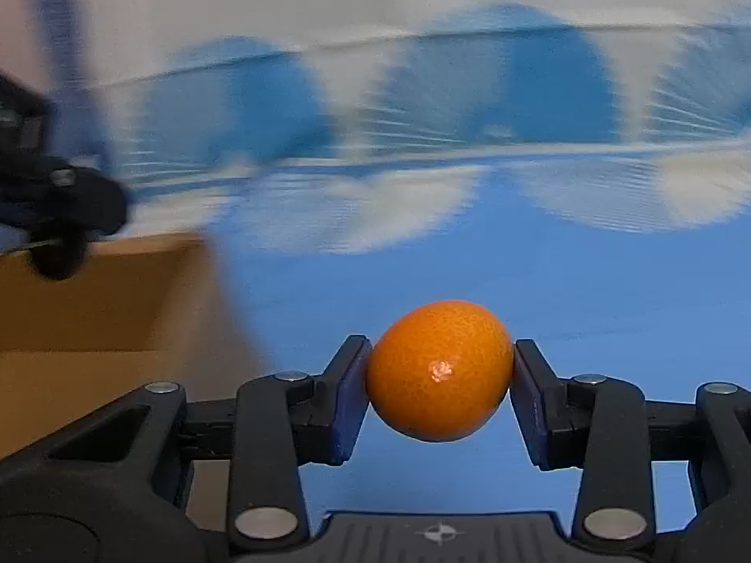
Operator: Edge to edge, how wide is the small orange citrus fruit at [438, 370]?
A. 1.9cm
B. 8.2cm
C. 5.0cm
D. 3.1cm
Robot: D
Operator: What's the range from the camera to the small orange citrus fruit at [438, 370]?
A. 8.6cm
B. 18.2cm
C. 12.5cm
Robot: C
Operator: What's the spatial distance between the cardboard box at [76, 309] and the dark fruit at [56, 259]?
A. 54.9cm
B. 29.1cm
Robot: B
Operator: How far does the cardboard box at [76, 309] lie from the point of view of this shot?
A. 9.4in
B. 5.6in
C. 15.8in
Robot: C
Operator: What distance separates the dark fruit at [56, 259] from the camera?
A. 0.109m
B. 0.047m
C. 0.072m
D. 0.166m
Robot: D
